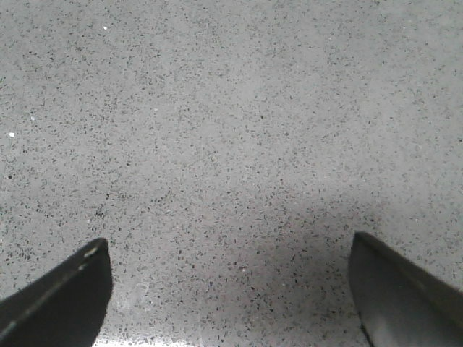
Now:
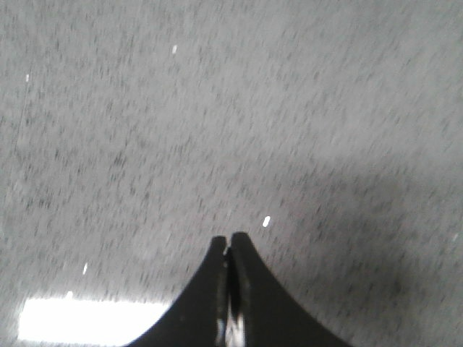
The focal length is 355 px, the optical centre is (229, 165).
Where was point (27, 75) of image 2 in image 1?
[12, 133]
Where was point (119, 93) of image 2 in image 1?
[101, 149]
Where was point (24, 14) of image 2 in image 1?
[12, 76]
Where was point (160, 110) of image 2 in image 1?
[141, 165]
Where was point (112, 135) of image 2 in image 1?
[94, 189]
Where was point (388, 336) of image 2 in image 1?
out of view
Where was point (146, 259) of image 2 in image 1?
[125, 311]
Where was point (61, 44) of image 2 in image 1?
[46, 104]
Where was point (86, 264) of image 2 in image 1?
hidden
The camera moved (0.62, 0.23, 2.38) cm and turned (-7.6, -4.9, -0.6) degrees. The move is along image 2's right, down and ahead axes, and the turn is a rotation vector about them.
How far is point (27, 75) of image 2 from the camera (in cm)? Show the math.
Same point in image 1: (12, 133)
Lens distortion: small
Without the rotation = (12, 133) rotated by (7.6, 4.9, 0.6) degrees = (48, 85)
Parallax in x = 48 − 27 = 21 px
Pixels from centre = 48 − 229 = -181 px
Depth = (focal length × move right − pixels from centre × move ahead) ÷ parallax = (355 × 0.62 − (-181) × 2.38) ÷ 21 = (220.1 − (-430.78)) ÷ 21 = 650.88 ÷ 21 = 31.0 cm
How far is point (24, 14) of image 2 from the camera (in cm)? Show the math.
Same point in image 1: (12, 76)
Lens distortion: small
Without the rotation = (12, 76) rotated by (7.6, 4.9, 0.6) degrees = (45, 27)
Parallax in x = 45 − 24 = 21 px
Pixels from centre = 45 − 229 = -184 px
Depth = (focal length × move right − pixels from centre × move ahead) ÷ parallax = (355 × 0.62 − (-184) × 2.38) ÷ 21 = (220.1 − (-437.92)) ÷ 21 = 658.02 ÷ 21 = 31.3 cm
